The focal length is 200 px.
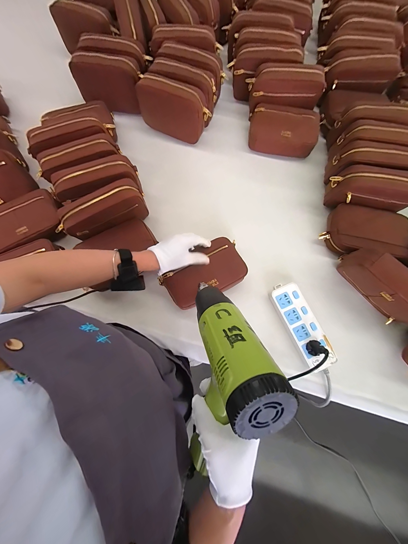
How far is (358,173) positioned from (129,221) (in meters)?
0.56

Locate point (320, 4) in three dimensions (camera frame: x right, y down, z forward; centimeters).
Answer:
(40.5, -93.1, 71.0)

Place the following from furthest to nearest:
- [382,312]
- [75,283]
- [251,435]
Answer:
[382,312], [75,283], [251,435]

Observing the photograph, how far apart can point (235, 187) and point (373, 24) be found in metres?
0.60

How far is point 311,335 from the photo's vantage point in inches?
18.65

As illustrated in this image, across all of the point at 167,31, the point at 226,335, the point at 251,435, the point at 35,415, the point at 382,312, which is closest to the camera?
the point at 35,415

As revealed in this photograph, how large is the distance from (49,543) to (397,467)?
174.4 centimetres

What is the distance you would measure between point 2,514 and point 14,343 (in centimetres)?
11.0

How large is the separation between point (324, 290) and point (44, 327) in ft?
1.90

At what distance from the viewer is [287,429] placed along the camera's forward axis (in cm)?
121.1

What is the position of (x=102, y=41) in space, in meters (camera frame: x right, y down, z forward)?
(-0.280, -0.637, 0.563)

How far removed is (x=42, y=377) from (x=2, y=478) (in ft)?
0.21

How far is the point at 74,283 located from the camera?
356 millimetres

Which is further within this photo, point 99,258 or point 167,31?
point 167,31

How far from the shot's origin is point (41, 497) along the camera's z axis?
0.446ft

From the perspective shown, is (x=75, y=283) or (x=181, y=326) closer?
(x=75, y=283)

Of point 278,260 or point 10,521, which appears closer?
point 10,521

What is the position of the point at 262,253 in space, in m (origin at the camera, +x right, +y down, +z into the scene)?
(0.164, -0.053, 0.570)

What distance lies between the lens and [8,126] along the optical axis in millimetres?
610

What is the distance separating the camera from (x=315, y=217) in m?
0.57

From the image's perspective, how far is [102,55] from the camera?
54.8cm

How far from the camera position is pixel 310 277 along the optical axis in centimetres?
54.0

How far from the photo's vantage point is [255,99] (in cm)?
58.2
